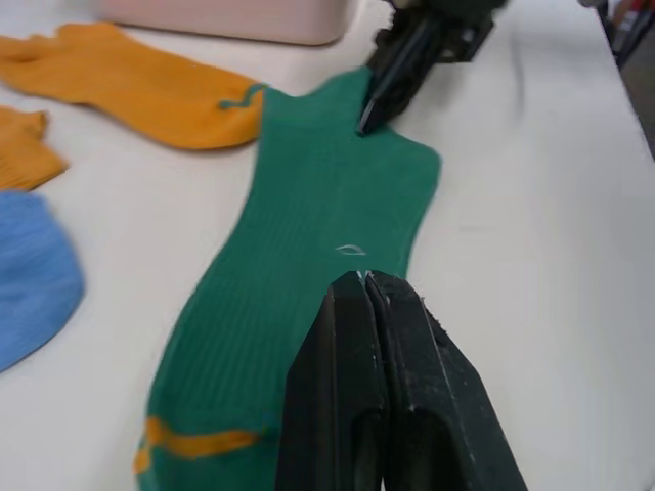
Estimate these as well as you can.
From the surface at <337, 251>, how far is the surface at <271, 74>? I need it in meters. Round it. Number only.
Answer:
0.17
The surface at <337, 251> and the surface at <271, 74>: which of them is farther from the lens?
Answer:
surface at <271, 74>
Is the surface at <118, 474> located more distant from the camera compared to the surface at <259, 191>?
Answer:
no
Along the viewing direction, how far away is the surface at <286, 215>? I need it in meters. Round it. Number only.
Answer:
0.18
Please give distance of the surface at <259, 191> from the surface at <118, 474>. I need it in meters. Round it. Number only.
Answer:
0.12
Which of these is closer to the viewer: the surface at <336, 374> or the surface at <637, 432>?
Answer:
surface at <336, 374>
